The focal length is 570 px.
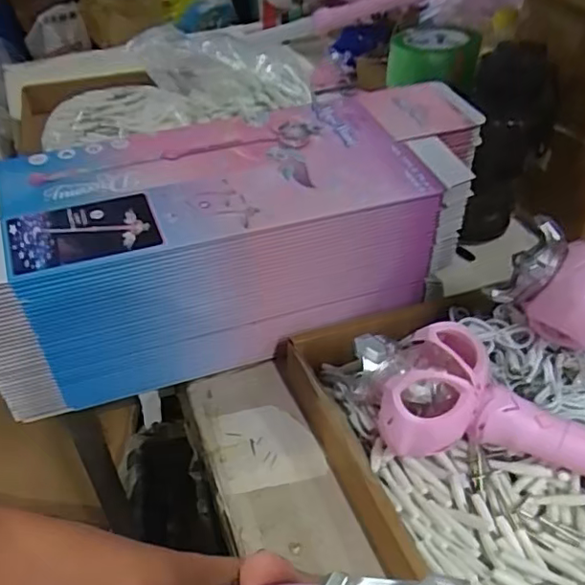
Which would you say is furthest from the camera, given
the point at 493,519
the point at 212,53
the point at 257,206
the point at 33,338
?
the point at 212,53

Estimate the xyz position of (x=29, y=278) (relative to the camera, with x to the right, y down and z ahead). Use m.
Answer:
(-0.227, -0.012, 0.473)

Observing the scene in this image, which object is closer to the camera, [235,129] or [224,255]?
[224,255]

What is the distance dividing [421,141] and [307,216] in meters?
0.178

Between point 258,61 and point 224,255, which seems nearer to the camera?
point 224,255

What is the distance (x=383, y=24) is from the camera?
1253 mm

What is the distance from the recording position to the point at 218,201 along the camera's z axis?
56.5 cm

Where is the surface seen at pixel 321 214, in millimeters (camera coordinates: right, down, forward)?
(23, -68, 558)

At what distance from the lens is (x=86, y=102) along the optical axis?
0.892 meters

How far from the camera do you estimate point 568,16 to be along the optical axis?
72.9 cm

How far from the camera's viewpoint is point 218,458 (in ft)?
1.778

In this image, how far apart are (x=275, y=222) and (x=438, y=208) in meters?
0.179

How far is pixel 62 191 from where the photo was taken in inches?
21.98

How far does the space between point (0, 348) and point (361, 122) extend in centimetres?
45.5

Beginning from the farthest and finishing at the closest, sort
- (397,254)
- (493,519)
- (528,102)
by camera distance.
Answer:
(528,102), (397,254), (493,519)

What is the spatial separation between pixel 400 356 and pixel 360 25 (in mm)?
934

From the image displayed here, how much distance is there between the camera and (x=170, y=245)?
515mm

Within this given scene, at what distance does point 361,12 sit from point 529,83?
66.1 centimetres

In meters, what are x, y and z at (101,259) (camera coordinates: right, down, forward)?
(-0.169, -0.028, 0.495)

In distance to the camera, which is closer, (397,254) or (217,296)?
(217,296)

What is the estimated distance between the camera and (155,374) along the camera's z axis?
591 mm

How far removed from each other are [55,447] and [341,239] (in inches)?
25.04

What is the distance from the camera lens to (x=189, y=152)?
626mm
